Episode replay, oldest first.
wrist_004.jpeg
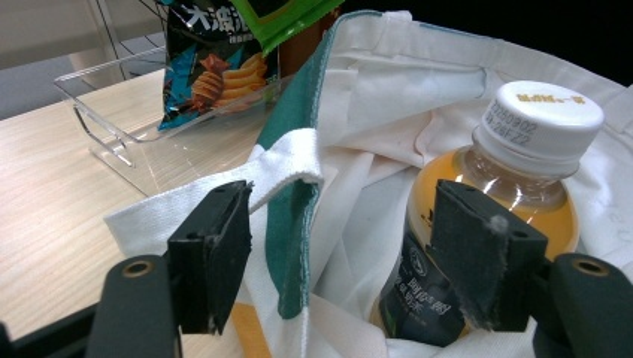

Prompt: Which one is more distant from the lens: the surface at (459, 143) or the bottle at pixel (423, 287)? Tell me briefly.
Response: That's the surface at (459, 143).

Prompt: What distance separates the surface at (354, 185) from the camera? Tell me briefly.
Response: Somewhere near 11.6 in.

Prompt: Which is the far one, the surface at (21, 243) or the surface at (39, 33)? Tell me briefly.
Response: The surface at (39, 33) is the more distant one.

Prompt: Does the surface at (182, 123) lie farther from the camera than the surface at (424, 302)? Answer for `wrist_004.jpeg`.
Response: Yes

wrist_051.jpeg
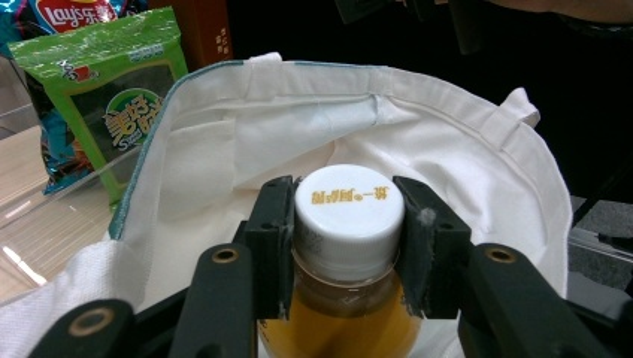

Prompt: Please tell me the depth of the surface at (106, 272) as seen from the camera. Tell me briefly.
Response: 3.8 in or so.

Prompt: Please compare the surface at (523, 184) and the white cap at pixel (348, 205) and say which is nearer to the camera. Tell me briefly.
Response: The white cap at pixel (348, 205), it seems.

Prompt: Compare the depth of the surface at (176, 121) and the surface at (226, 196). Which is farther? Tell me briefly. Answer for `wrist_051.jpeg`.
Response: It would be the surface at (226, 196).

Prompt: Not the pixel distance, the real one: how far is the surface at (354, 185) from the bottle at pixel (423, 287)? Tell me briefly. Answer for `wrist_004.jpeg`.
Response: About 6.3 in.

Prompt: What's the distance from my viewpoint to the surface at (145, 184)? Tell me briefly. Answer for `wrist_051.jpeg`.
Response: Around 4.9 in.

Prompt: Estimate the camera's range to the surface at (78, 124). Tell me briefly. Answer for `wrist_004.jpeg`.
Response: Looks like 14.8 in.

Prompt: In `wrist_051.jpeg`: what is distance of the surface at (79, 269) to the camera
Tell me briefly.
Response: Looks like 3.9 in.

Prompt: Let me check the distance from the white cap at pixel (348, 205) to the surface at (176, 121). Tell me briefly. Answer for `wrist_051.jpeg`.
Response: Around 5.3 in.

